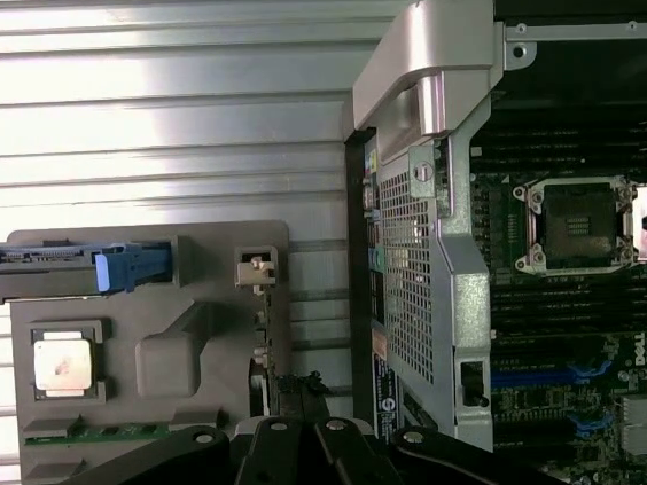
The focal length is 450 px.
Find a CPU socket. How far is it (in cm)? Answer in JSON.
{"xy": [579, 217], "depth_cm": 34.6}
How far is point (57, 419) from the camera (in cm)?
34.8
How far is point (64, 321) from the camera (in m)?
0.34
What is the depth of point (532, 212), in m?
0.34
